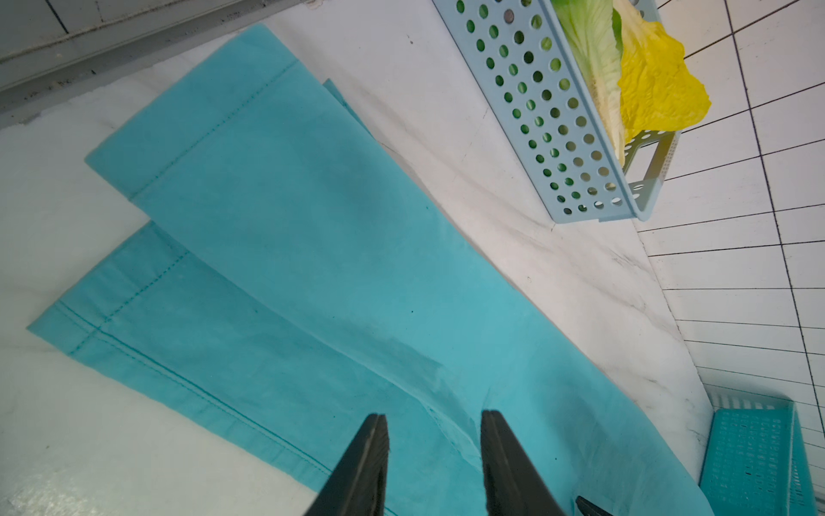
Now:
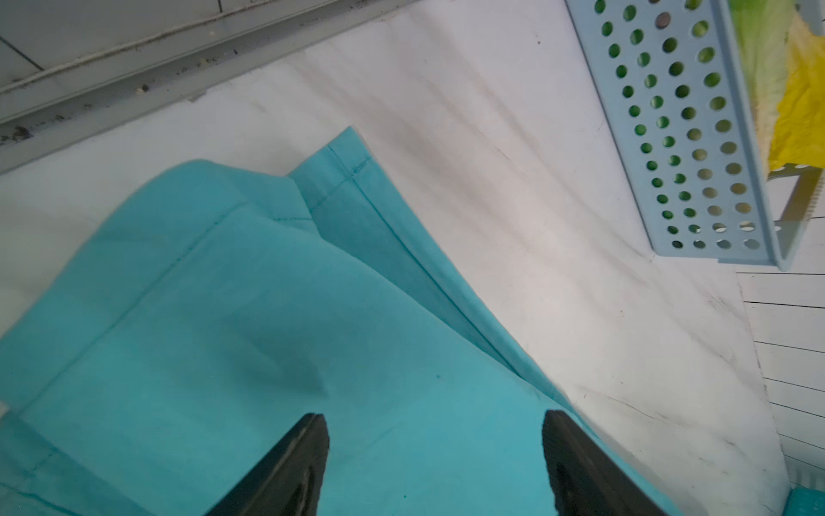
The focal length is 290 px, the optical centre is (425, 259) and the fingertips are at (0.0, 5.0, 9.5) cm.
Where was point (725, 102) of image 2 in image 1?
[569, 83]
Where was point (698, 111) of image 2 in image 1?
[553, 92]
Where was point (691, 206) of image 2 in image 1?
[568, 175]
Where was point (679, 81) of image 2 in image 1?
[533, 68]
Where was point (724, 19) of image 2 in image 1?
[550, 13]
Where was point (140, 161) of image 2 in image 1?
out of view
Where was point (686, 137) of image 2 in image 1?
[550, 116]
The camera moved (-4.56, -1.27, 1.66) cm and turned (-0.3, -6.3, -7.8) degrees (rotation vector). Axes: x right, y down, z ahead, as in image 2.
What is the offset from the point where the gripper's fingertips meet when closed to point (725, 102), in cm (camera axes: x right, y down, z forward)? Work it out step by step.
Same point in image 1: (569, 83)
Lens distortion: small
Without the rotation = (569, 83) rotated by (0.3, 6.3, 7.8) degrees = (637, 94)
Disparity in x = 637 - 725 = -88 px
Pixels from centre = 637 - 425 = 212 px
Depth = (focal length × move right - pixels from centre × move ahead) / disparity = (290 × (-4.56) - 212 × 1.66) / (-88) = (-1322.4 - 351.92) / (-88) = -1674.32 / (-88) = 19.0 cm
Right of the camera ≈ 19.7 cm
Down from the camera ≈ -9.6 cm
From the fingertips = (right, down, depth) - fingertips = (19.7, -9.6, 19.0) - (0.0, 5.0, 9.5) = (19.7, -14.6, 9.5) cm
Is that point where the fingertips would close? no
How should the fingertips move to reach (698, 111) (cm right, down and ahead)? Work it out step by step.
Same point in image 1: (553, 92)
Lens distortion: small
Without the rotation = (553, 92) rotated by (0.3, 6.3, 7.8) degrees = (617, 102)
Disparity in x = 617 - 698 = -81 px
Pixels from centre = 617 - 425 = 192 px
Depth = (focal length × move right - pixels from centre × move ahead) / disparity = (290 × (-4.56) - 192 × 1.66) / (-81) = (-1322.4 - 318.72) / (-81) = -1641.12 / (-81) = 20.3 cm
Right of the camera ≈ 19.1 cm
Down from the camera ≈ -9.7 cm
From the fingertips = (right, down, depth) - fingertips = (19.1, -9.7, 20.3) - (0.0, 5.0, 9.5) = (19.1, -14.7, 10.8) cm
Is that point where the fingertips would close? no
